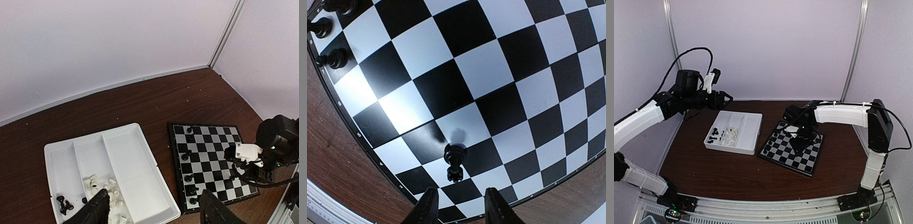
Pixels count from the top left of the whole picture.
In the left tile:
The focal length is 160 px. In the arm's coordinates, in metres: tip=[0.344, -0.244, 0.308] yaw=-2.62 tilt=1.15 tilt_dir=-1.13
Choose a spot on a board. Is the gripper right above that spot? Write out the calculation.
Board: at (210, 140)
Spot straight below the gripper: (131, 219)
Gap right in the image: about 0.235 m
Gap up in the image: about 0.240 m
Image right, in the arm's axes = (cos(yaw), sin(yaw)) = (cos(-2.62), sin(-2.62)) = (-0.867, -0.498)
Image up, in the arm's axes = (-sin(yaw), cos(yaw)) = (0.498, -0.867)
Move = gap right * image right + gap up * image up = 0.235 * (-0.867, -0.498) + 0.240 * (0.498, -0.867) = (-0.084, -0.325) m
Target = tip + move = (0.344, -0.244) + (-0.084, -0.325) = (0.260, -0.569) m
Length of the move = sqrt((-0.084)^2 + (-0.325)^2) = 0.336 m
Lined up (within 0.02 m)? 0.336 >= 0.02, so no
